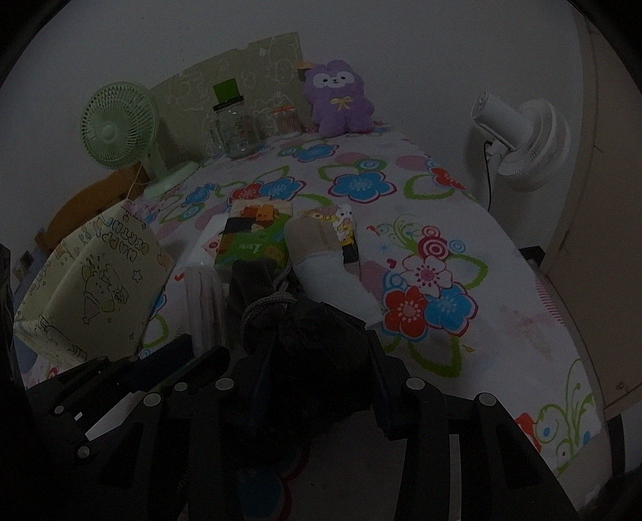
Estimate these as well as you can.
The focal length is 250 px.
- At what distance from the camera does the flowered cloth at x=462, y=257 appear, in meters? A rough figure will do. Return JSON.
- {"answer_m": 0.17}
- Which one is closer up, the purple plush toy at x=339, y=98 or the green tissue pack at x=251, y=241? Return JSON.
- {"answer": "green tissue pack"}
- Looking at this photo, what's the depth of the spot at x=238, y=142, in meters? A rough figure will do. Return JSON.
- {"answer_m": 0.45}
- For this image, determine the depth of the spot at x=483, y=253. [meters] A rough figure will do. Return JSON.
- {"answer_m": 0.17}
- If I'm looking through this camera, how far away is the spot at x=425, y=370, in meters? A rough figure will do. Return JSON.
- {"answer_m": 0.12}
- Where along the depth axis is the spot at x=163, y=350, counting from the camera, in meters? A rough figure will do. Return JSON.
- {"answer_m": 0.12}
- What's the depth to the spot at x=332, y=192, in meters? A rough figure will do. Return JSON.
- {"answer_m": 0.28}
